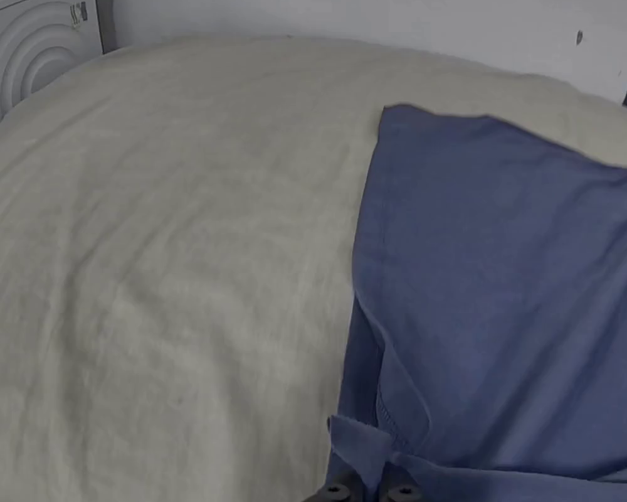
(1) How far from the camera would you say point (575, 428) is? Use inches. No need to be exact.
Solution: It's 5 in away.
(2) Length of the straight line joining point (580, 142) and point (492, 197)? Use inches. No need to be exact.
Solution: Best guess: 12 in.
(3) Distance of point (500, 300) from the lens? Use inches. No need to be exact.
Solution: It's roughly 8 in from the lens.
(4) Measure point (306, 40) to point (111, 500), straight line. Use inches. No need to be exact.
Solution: Straight line: 41 in.
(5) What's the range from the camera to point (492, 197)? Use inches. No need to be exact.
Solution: 11 in, roughly.
